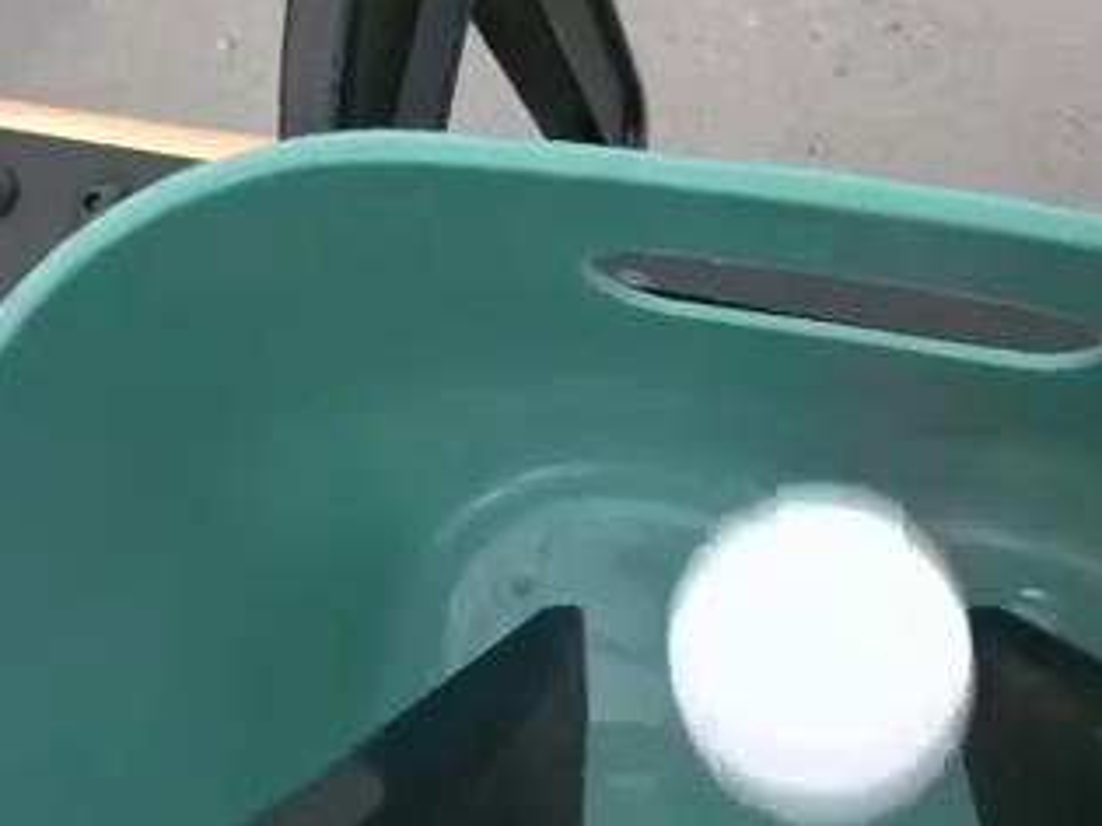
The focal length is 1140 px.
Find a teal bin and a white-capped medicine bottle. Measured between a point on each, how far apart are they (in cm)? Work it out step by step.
Teal bin: pixel (176, 425), depth ≈ 11.4 cm
White-capped medicine bottle: pixel (823, 659), depth ≈ 9.6 cm
Offset across the image ≈ 6.6 cm
Depth offset = 11.4 − 9.6 = 1.8 cm
Straight-line distance = √(offset across the image² + depth offset²) = √(6.6² + 1.8²) = 6.8 cm
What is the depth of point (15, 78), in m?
1.182
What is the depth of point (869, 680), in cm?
9.5
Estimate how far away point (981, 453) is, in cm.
13.2
